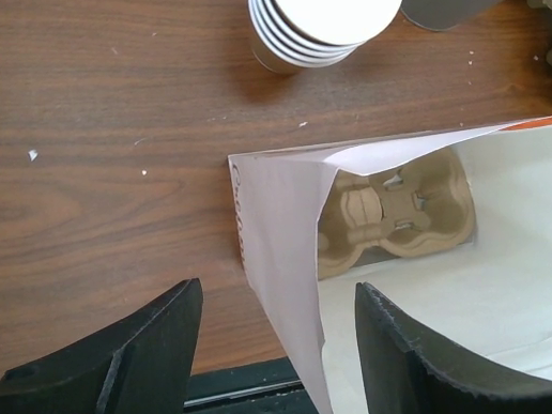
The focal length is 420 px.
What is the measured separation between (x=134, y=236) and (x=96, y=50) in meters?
0.160

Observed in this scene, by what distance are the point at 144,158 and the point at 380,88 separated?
23.4 cm

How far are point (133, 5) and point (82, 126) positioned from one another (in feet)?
0.363

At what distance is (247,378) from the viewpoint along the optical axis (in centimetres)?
41.1

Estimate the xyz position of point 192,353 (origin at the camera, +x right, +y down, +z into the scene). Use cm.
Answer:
(-2.7, 4.7, 13.3)

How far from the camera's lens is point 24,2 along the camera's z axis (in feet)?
1.134

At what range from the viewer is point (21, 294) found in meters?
0.363

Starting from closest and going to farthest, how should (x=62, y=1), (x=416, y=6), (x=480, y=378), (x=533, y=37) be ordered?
(x=480, y=378)
(x=62, y=1)
(x=416, y=6)
(x=533, y=37)

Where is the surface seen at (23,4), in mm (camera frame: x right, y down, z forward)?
(-201, -161, 345)

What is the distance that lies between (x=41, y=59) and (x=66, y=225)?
0.449 ft

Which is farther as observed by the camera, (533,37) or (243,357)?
(533,37)

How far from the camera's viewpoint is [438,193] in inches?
16.80

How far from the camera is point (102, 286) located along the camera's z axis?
14.77 inches

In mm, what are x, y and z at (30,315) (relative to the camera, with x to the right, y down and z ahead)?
(-211, 93, 365)

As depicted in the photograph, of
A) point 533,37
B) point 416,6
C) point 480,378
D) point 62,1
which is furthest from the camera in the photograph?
point 533,37

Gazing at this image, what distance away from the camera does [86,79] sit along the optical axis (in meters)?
0.359

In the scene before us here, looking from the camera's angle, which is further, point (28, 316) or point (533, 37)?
point (533, 37)

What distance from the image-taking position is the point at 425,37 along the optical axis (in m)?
0.417

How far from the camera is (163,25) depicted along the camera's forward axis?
0.367 m

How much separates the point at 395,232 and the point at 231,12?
26.1 cm

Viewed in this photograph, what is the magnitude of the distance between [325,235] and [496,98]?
24.1cm

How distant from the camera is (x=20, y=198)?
0.357 meters

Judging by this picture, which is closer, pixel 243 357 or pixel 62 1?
pixel 62 1
